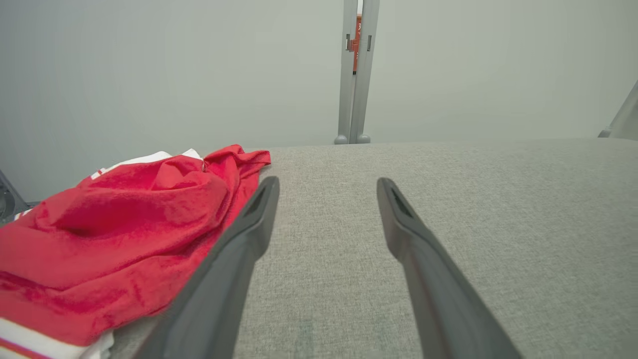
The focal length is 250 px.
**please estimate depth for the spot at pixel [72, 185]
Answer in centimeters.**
67.2 centimeters

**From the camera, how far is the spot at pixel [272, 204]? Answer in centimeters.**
9.3 centimeters

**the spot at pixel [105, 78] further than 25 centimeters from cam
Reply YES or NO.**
YES

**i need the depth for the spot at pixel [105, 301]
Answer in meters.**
0.141 meters

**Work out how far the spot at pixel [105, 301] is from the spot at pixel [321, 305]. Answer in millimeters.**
134 millimeters

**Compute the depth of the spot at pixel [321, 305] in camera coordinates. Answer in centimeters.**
16.6 centimeters

